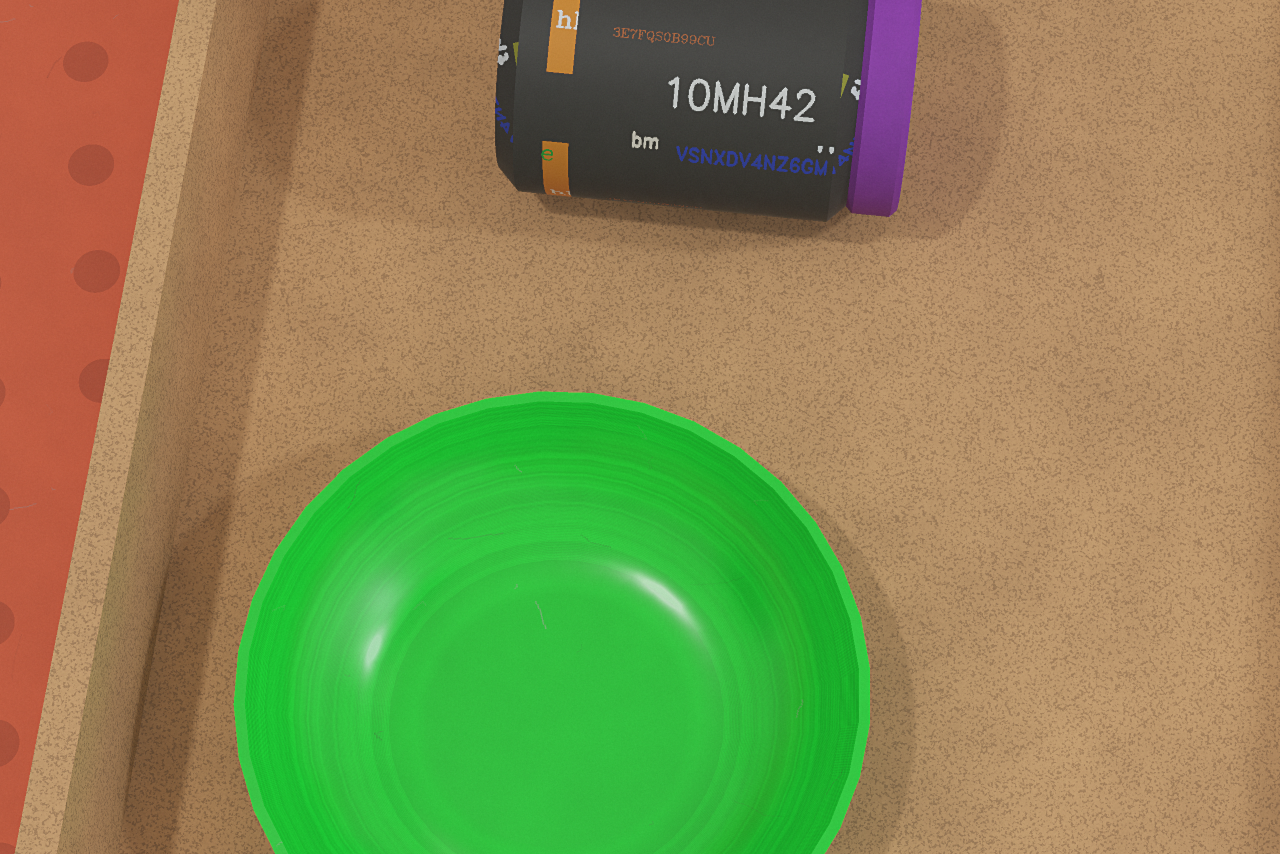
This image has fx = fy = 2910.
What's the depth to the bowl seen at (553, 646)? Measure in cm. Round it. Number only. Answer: 83
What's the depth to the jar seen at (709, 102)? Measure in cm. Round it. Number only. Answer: 81
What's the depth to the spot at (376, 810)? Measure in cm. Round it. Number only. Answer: 81
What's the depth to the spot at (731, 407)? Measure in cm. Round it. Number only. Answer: 86
